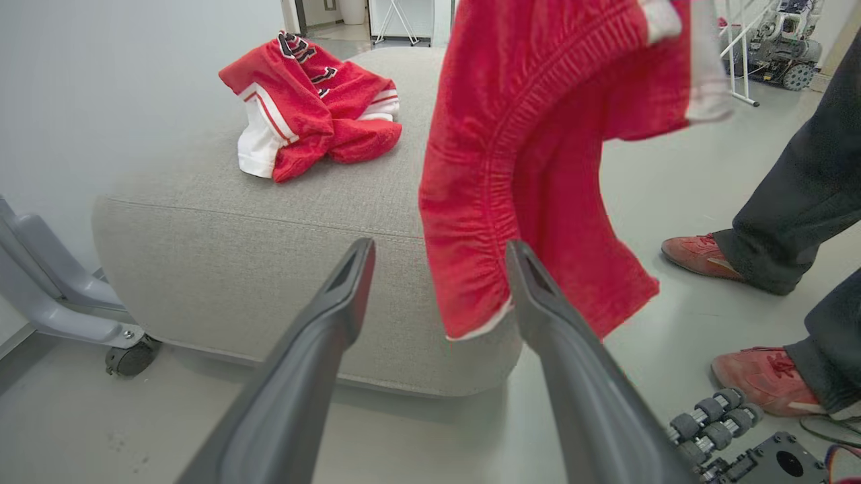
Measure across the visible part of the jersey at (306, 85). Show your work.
Real size ≈ 12.6 cm
Edge pixels: (294, 35), (325, 157)
Size in the image = √((325 − 294)² + (157 − 35)²) = 126 px
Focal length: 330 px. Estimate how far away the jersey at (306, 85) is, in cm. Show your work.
Distance from the camera = focal length × real size / size in the image = 330 × 12.6 / 126 = 33.0 cm
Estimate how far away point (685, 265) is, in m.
0.735
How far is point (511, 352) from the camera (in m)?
0.373
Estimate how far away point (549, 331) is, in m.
0.076
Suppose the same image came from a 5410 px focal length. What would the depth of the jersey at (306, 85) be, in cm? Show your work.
Distance from the camera = focal length × real size / size in the image = 5410 × 12.6 / 126 = 541.0 cm
